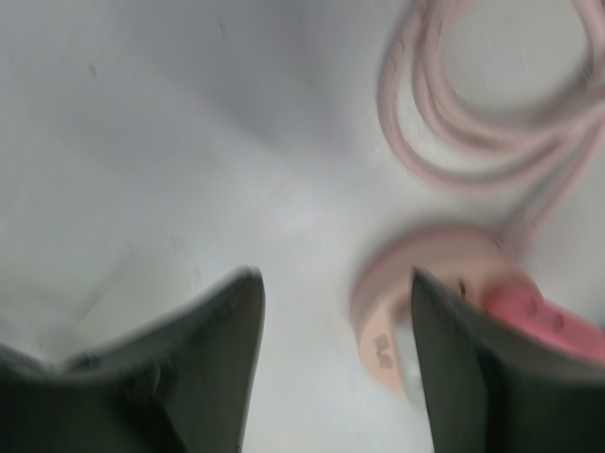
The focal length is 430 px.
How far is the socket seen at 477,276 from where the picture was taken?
It's 206 millimetres away.

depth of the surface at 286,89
Its depth is about 188 millimetres.

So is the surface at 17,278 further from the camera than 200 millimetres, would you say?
Yes

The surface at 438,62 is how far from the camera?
That's 173 millimetres.

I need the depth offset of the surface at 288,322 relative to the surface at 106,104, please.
by 64 millimetres

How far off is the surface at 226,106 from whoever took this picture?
It's roughly 190 millimetres from the lens.

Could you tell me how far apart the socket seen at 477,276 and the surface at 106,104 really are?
roughly 185 millimetres

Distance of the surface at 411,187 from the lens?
Maybe 211 millimetres.

